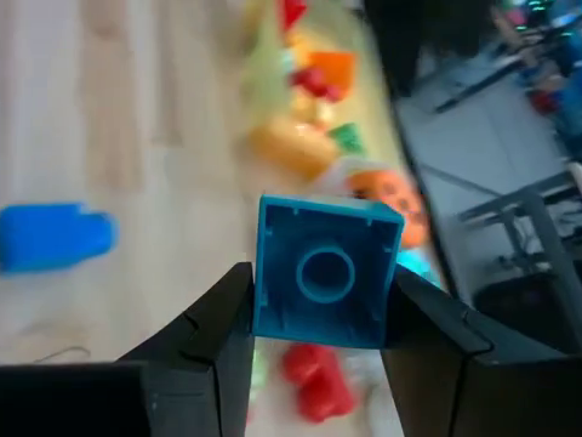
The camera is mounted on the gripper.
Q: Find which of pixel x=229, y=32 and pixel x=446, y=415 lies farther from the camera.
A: pixel x=229, y=32
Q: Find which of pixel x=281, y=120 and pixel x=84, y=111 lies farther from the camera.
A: pixel x=281, y=120
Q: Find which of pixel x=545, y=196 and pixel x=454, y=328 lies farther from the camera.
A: pixel x=545, y=196
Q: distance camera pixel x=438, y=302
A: ~79 mm
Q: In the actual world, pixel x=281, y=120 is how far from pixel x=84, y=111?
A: ~175 mm
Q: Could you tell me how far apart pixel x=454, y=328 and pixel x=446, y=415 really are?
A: ~14 mm
